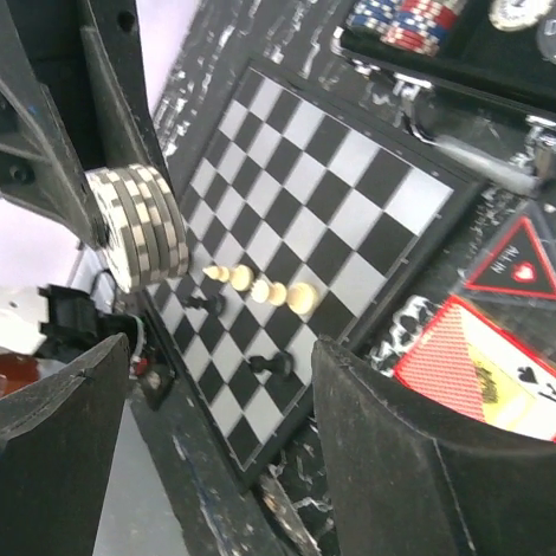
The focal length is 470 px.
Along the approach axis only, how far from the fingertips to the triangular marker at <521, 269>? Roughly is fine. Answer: ~0.10 metres
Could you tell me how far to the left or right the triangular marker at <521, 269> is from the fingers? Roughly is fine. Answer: right 0.17 metres
